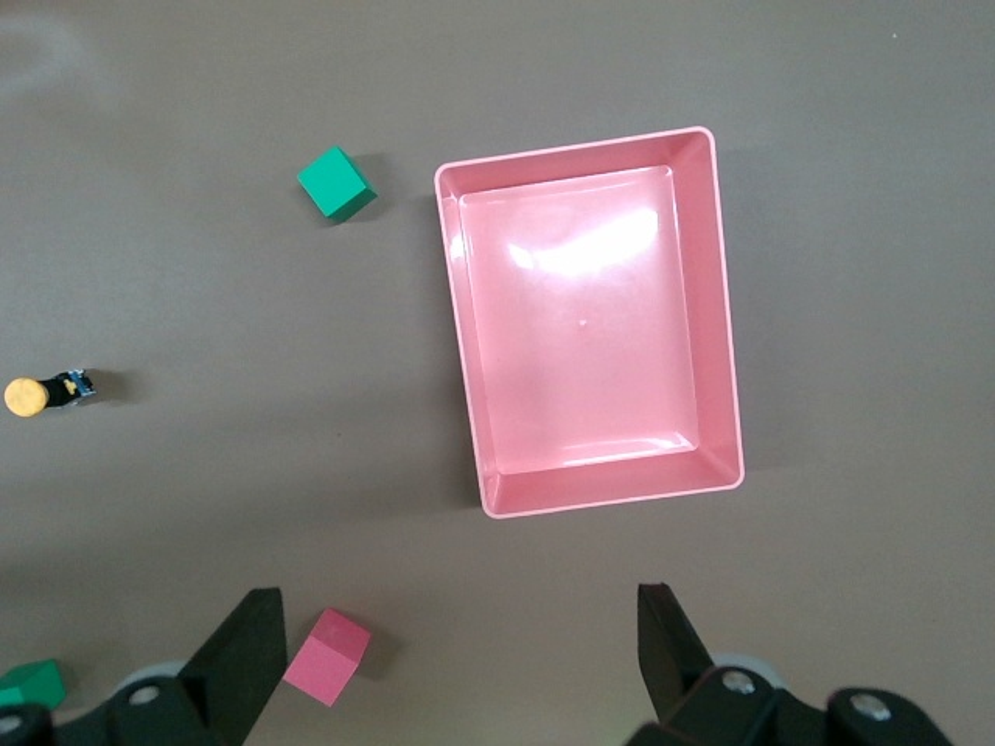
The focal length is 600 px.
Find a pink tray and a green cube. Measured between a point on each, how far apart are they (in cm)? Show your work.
Pink tray: at (585, 255), depth ≈ 61.4 cm
Green cube: at (333, 182), depth ≈ 56.9 cm
Offset across the image ≈ 25.2 cm
Depth offset = 61.4 - 56.9 = 4.5 cm
Distance = √(offset across the image² + depth offset²) = √(25.2² + 4.5²) = 25.6 cm
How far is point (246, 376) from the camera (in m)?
0.645
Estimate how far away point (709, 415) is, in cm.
60.3
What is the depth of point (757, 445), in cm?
63.9
